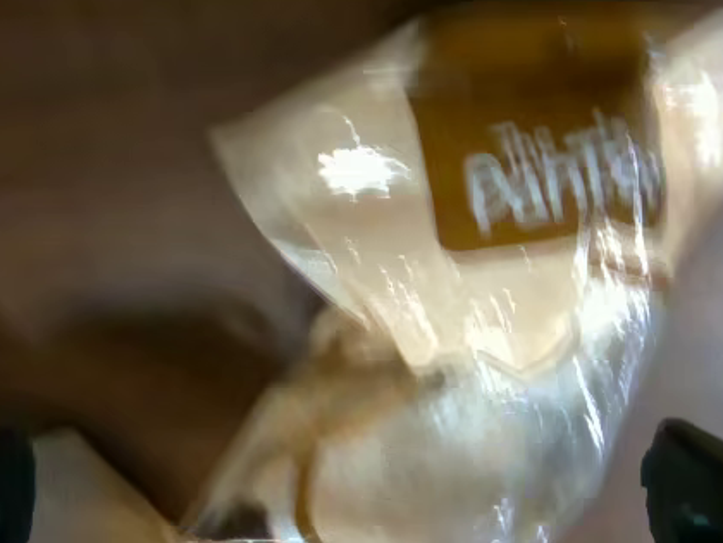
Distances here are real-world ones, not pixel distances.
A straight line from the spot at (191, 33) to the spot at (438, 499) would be 15.8 centimeters long.
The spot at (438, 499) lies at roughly 17.0 centimeters from the camera.
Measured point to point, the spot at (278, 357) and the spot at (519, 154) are 11.7 centimeters apart.
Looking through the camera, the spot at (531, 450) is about 17.7 centimeters away.
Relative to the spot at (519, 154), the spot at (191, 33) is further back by 4.4 centimeters.
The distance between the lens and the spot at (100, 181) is 18.5 centimeters.
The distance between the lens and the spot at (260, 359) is 20.3 centimeters.
